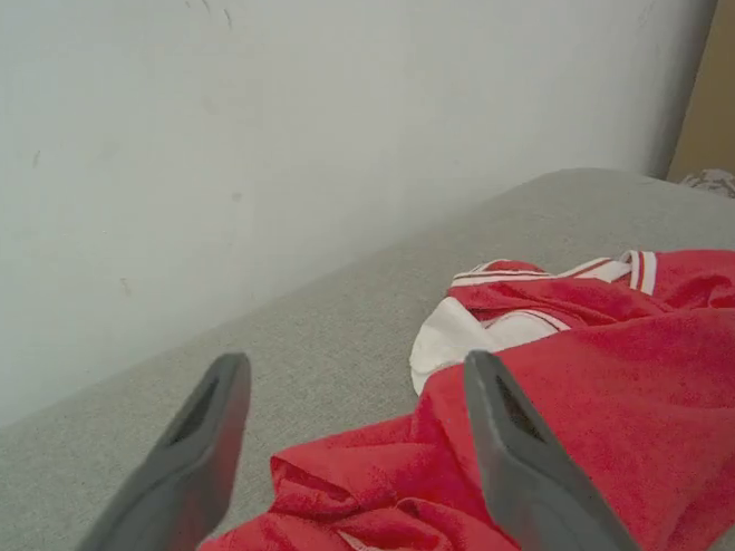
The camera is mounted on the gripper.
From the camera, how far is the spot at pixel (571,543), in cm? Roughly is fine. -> approx. 6 centimeters
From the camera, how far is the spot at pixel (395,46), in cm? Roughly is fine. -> approx. 58 centimeters
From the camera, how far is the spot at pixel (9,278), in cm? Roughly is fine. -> approx. 43 centimeters
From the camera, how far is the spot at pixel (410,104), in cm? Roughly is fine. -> approx. 63 centimeters
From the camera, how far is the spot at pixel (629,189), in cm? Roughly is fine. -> approx. 60 centimeters
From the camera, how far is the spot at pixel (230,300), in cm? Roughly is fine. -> approx. 57 centimeters
